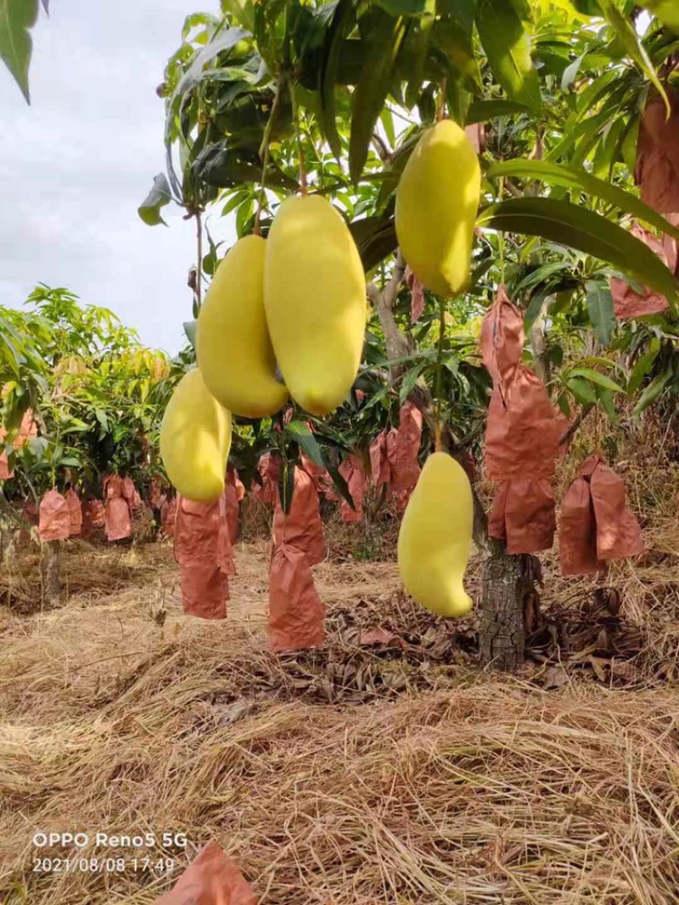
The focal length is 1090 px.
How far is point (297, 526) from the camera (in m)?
2.134
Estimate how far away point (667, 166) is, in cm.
112.1
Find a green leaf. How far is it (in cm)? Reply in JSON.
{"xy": [372, 88], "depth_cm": 90.4}
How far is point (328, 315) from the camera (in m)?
0.826
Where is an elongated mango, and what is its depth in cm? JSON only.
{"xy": [315, 301], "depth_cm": 82.4}
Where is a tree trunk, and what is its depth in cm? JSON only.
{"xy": [502, 610], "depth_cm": 248.3}
